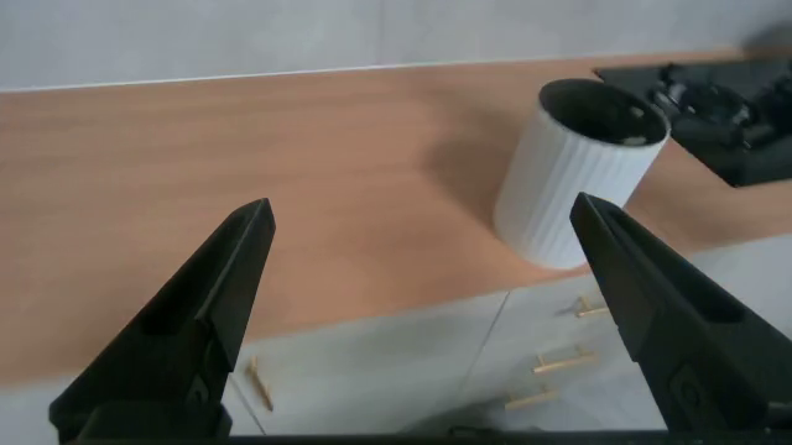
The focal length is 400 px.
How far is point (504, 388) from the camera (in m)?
1.05
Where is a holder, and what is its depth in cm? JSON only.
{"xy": [563, 173], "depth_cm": 42.8}
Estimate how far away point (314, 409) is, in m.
0.75
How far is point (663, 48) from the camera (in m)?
1.08
